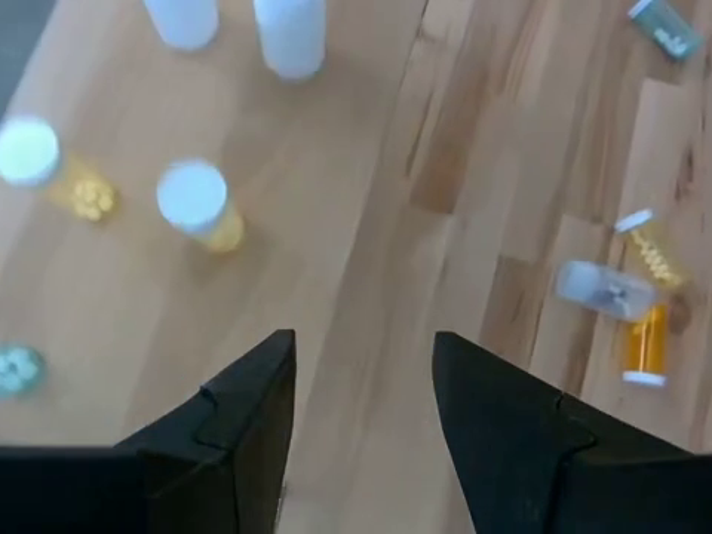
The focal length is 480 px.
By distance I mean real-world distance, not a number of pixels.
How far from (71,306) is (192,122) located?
4.39 inches

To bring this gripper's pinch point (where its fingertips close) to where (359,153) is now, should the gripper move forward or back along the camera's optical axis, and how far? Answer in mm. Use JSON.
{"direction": "forward", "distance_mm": 143}

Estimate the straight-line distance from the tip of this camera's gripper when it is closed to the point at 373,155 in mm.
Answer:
164

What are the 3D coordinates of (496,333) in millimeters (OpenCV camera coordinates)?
(111, 53, 390)

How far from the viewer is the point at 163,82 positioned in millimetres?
252

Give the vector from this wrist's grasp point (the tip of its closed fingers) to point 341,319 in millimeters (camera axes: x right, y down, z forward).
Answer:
(-16, 22, 274)

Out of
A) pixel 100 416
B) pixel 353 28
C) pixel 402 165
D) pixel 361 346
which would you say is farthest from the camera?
pixel 402 165

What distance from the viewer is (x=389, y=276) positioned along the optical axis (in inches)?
15.42

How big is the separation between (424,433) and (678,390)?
20.5cm

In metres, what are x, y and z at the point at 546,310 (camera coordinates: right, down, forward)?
(0.153, 0.035, 0.395)

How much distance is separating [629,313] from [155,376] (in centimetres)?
35.0

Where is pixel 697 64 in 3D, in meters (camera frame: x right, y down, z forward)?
(0.305, -0.181, 0.444)

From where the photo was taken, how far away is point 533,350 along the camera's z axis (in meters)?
0.390

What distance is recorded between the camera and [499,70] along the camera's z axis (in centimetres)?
43.1

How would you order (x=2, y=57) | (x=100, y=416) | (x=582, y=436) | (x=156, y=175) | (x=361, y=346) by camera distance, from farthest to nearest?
(x=2, y=57), (x=361, y=346), (x=156, y=175), (x=100, y=416), (x=582, y=436)

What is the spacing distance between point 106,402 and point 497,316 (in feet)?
0.950

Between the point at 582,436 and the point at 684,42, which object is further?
the point at 684,42

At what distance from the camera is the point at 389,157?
41.0cm

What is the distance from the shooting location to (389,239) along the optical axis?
0.397 meters

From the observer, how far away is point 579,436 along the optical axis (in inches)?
2.48

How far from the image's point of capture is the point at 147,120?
0.812ft

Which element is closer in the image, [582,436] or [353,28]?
[582,436]

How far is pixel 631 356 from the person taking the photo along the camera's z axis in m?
0.386

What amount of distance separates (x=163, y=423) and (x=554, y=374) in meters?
0.377

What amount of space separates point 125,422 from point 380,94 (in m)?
0.210

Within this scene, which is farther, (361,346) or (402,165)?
(402,165)

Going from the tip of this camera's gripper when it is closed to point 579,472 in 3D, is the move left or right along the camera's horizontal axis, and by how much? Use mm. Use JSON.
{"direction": "right", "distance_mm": 22}
